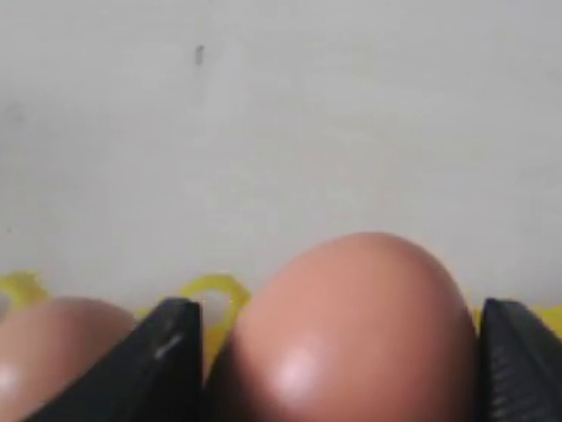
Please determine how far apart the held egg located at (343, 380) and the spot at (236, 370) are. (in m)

0.018

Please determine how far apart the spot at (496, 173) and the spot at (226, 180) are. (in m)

0.084

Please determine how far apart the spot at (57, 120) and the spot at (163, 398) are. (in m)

0.158

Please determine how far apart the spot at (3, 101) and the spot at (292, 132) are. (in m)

0.091

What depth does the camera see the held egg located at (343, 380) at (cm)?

10.4

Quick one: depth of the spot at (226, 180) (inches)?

9.0

